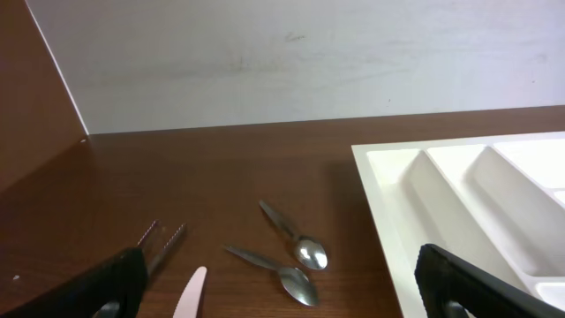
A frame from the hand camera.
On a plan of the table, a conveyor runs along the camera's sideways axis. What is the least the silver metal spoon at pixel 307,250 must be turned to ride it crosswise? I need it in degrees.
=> Approx. 28°
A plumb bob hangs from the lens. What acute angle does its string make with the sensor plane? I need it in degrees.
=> Approx. 30°
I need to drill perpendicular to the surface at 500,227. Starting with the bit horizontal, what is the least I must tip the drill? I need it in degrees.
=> Approx. 88°
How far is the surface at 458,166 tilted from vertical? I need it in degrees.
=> Approx. 6°
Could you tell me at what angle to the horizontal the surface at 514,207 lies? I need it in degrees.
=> Approx. 77°
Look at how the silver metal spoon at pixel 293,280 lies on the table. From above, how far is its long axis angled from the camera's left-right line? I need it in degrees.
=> Approx. 39°
